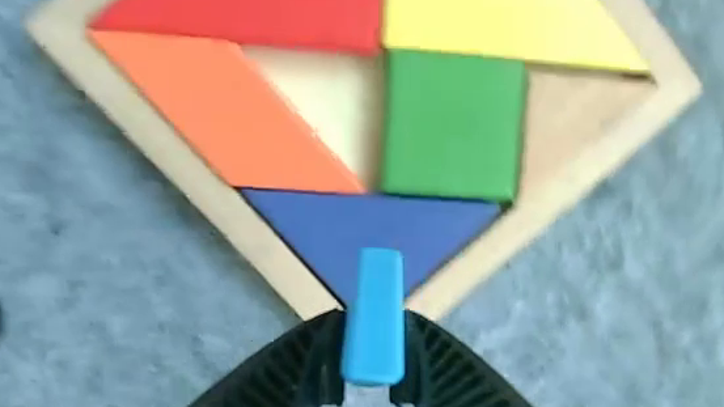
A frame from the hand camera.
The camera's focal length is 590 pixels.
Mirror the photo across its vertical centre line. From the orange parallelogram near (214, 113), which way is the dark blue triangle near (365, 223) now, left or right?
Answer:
left
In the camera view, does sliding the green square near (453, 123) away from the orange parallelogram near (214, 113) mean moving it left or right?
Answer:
right
